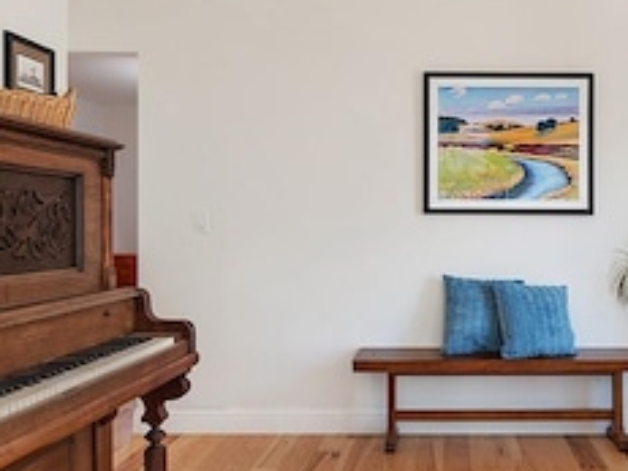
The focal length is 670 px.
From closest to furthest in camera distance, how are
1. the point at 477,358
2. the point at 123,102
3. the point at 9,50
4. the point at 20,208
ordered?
the point at 20,208 → the point at 9,50 → the point at 477,358 → the point at 123,102

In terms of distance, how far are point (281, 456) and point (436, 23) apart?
2.38m

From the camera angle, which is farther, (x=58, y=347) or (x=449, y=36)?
(x=449, y=36)

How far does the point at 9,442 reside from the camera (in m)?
1.52

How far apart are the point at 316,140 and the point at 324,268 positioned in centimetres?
69

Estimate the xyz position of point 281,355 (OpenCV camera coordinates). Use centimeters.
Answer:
(-12, 65, 384)

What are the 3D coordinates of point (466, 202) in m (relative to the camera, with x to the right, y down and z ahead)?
(0.85, -0.18, 3.56)

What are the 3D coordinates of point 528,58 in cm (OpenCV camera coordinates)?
(118, -96, 349)

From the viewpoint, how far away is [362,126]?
3724mm

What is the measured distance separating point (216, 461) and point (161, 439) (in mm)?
1068

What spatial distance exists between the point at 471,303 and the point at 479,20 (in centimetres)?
153

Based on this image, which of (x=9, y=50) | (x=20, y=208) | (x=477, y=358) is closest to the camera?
(x=20, y=208)

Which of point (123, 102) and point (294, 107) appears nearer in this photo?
point (294, 107)

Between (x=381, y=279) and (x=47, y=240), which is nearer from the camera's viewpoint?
(x=47, y=240)

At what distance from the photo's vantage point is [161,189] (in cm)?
400

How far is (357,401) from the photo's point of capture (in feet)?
12.2

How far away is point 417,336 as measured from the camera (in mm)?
3643

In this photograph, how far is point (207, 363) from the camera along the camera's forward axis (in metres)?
3.94

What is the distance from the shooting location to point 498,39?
3525 millimetres

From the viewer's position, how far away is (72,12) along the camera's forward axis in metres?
4.17

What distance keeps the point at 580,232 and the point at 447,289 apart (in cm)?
79

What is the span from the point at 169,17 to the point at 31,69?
1314mm

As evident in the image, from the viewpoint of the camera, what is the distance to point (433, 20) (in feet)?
11.9
